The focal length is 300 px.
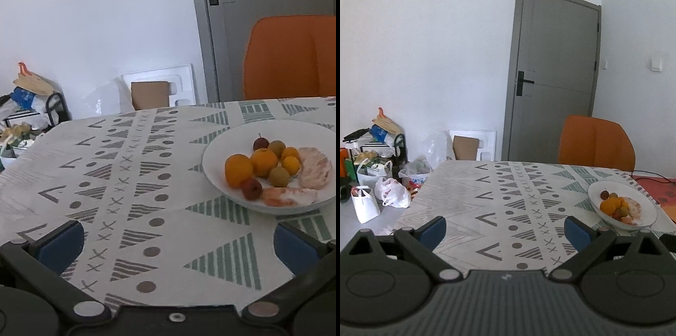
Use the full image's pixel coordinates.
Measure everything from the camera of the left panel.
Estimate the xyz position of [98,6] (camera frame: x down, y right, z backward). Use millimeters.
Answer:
(-1018, -451, -1664)

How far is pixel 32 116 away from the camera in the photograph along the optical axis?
1909mm

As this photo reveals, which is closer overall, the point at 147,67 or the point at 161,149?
the point at 161,149

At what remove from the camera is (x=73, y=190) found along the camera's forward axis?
0.444m

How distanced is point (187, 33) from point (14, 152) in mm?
1363

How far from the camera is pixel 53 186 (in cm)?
46.1

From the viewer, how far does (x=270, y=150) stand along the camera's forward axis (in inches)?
14.89

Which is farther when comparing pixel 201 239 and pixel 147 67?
pixel 147 67

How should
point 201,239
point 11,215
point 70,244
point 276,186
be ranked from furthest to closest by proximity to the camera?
point 11,215, point 276,186, point 201,239, point 70,244

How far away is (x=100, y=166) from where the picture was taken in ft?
1.597

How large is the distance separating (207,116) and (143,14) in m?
1.372

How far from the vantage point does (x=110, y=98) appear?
178.5cm

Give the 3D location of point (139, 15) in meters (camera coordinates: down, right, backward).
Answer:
(-0.933, -0.183, -1.661)

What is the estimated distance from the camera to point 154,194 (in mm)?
410

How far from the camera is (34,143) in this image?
64.5 centimetres

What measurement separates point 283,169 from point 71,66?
1.889 m

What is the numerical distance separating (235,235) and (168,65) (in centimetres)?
165.9
